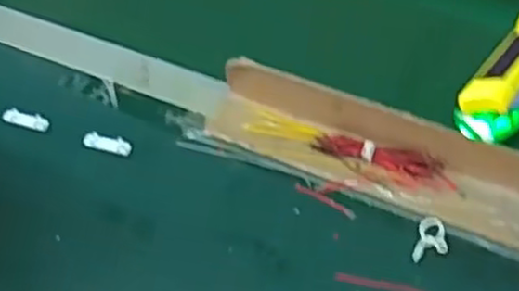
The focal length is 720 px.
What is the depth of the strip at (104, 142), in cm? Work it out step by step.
Edge pixels: (83, 137), (132, 149)
Actual size ≈ 4.0 cm
Size in pixels = sqrt((132 - 83)^2 + (149 - 137)^2) = 50 px
Depth = focal length * actual size / size in pixels = 720 * 4.0 / 50 = 57.6 cm
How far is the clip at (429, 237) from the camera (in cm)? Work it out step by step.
Edge pixels: (420, 220), (419, 261)
Actual size ≈ 3.0 cm
Size in pixels = sqrt((420 - 419)^2 + (261 - 220)^2) = 41 px
Depth = focal length * actual size / size in pixels = 720 * 3.0 / 41 = 52.7 cm
